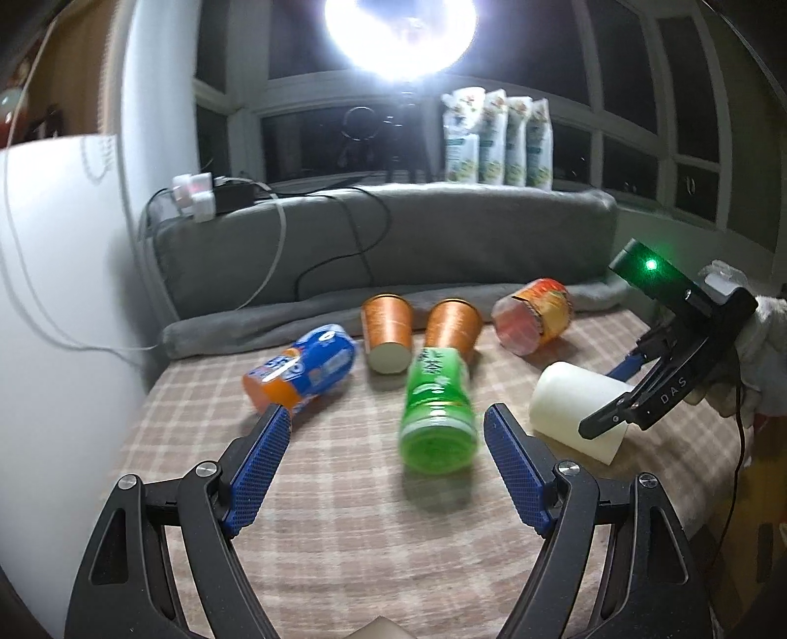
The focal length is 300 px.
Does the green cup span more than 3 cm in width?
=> Yes.
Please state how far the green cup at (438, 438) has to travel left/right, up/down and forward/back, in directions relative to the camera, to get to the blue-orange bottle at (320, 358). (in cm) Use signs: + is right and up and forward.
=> -10.7, 5.1, 9.3
